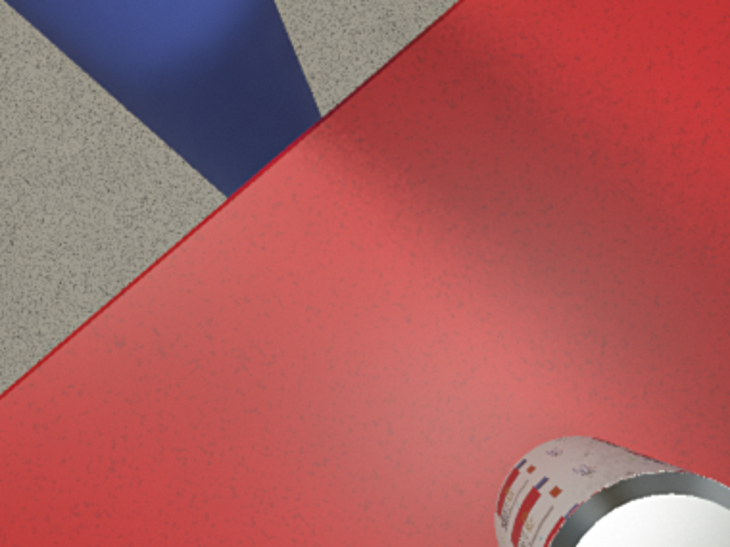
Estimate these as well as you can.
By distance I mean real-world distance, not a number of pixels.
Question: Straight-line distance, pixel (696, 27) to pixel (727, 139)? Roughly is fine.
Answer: About 4 cm apart.

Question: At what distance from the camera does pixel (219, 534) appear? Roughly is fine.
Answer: The depth is 34 cm.

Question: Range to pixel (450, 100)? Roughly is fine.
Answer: Its depth is about 34 cm.

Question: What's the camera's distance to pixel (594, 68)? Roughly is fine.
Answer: Pixel (594, 68) sits about 34 cm away.

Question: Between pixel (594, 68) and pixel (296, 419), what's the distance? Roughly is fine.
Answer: Somewhere around 15 cm.

